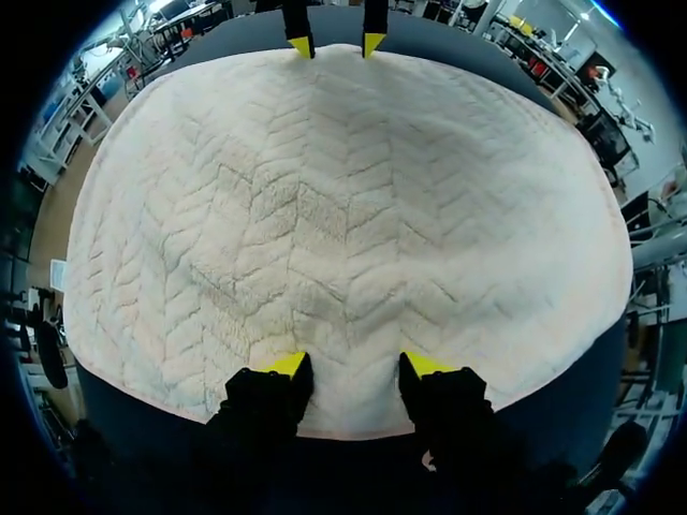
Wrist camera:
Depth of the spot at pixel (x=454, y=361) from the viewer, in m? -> 0.105
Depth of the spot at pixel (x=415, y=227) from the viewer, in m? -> 0.112
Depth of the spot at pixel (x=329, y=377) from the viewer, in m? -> 0.097
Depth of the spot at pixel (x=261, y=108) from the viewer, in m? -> 0.120
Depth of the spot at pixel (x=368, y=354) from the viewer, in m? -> 0.101
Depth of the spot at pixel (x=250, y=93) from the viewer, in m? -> 0.123
